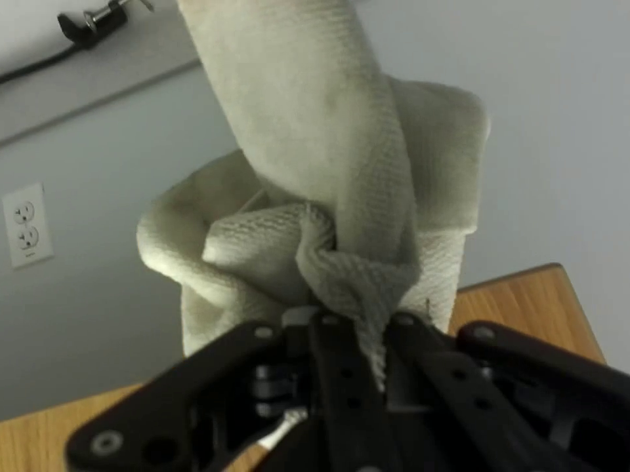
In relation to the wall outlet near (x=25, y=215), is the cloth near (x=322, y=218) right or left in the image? Right.
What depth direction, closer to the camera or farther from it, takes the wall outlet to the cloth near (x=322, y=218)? Closer.
